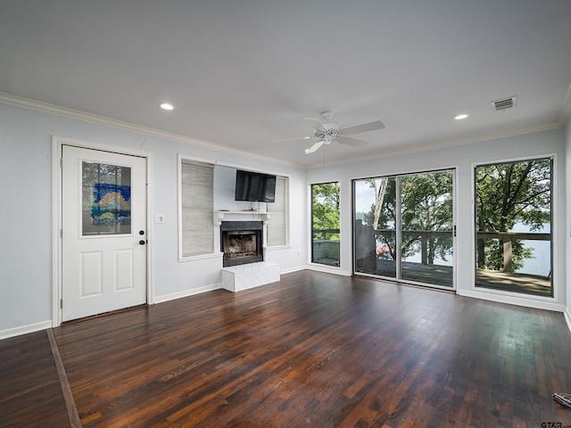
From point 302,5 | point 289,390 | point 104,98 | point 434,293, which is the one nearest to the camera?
point 302,5

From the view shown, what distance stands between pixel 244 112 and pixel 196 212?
2100 millimetres

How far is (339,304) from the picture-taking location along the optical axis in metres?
3.93

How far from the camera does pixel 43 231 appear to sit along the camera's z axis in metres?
3.08

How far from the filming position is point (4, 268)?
2840mm

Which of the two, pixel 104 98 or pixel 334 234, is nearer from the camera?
pixel 104 98

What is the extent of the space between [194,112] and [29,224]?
7.38ft

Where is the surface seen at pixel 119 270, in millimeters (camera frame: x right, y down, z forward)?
(-2288, 783, 3654)

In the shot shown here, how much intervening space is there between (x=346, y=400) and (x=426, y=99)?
299cm

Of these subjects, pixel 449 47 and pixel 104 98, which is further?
pixel 104 98

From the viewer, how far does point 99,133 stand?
3.48 meters

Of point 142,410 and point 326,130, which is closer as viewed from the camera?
point 142,410

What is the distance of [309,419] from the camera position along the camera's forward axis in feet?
5.59

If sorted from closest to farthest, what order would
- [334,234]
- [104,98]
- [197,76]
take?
[197,76] → [104,98] → [334,234]

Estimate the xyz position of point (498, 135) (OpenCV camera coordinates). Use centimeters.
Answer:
(328, -120, 407)

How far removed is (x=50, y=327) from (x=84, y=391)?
1.65 meters

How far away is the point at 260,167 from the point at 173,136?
1.88 m

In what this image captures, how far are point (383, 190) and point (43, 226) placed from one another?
5.42 meters

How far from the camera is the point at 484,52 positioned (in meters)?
2.07

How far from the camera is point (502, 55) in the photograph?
2.11m

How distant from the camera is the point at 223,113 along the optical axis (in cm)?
329

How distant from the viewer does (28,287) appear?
2.97 metres

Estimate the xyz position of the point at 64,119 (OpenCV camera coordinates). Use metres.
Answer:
(-2.69, -1.15, 3.22)
